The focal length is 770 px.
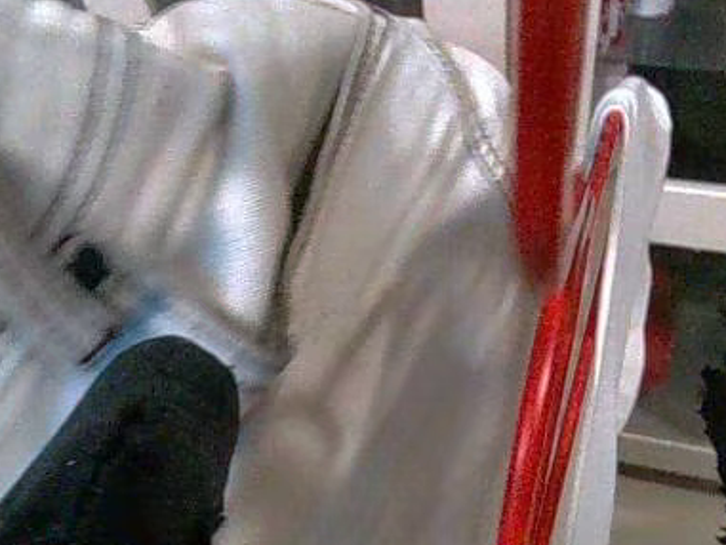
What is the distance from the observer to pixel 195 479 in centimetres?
8.5

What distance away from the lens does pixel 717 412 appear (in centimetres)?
9.9

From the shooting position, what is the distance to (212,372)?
99 millimetres

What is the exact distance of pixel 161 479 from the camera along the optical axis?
7.8cm
